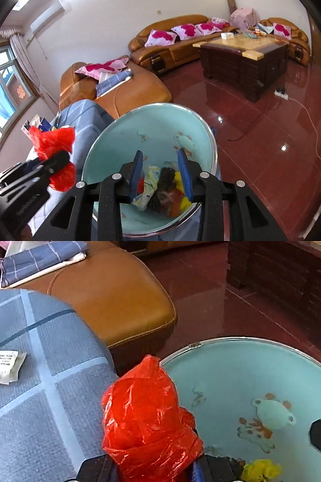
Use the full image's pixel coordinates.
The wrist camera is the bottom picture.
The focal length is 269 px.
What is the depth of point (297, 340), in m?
1.130
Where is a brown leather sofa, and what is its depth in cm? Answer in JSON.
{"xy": [76, 281], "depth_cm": 84.8}
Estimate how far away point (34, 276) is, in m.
0.903
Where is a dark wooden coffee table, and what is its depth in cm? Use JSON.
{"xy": [319, 255], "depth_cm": 84.0}
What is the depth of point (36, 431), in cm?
19.1
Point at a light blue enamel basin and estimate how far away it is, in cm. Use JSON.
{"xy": [240, 368], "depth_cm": 28.5}
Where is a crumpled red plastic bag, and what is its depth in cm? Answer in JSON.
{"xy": [149, 428], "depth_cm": 9.0}
